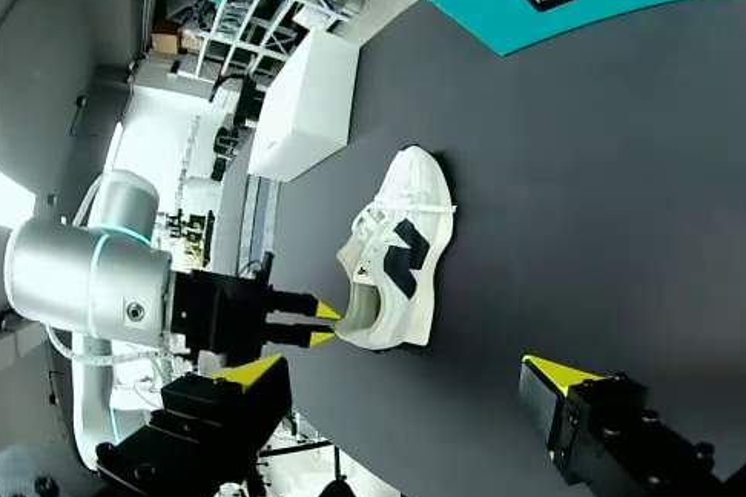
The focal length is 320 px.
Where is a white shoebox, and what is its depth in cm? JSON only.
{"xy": [303, 123], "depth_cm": 62.2}
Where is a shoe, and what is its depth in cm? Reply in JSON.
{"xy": [395, 246], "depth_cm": 40.7}
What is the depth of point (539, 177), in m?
0.342
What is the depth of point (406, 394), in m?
0.465
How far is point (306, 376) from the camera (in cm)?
74.3
